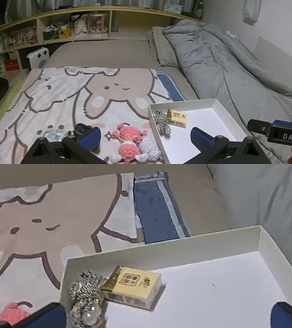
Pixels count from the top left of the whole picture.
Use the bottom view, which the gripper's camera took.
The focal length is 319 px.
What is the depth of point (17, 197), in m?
0.699
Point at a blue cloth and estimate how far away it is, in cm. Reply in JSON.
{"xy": [157, 208], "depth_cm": 63.1}
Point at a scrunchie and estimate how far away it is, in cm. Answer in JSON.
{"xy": [85, 299], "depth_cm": 41.7}
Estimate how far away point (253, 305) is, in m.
0.426
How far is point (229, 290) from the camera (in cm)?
45.2
